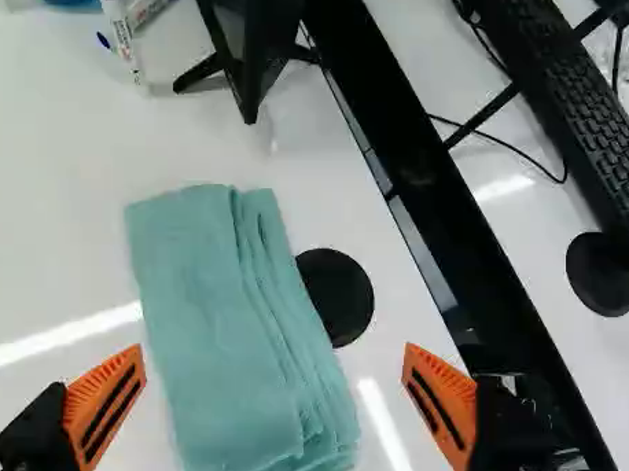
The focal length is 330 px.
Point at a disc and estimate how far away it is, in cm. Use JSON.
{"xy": [342, 300], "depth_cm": 29.6}
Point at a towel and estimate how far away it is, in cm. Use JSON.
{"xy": [213, 348], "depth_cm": 25.4}
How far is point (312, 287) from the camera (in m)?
0.295
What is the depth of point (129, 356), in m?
0.167
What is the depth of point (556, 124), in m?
0.346
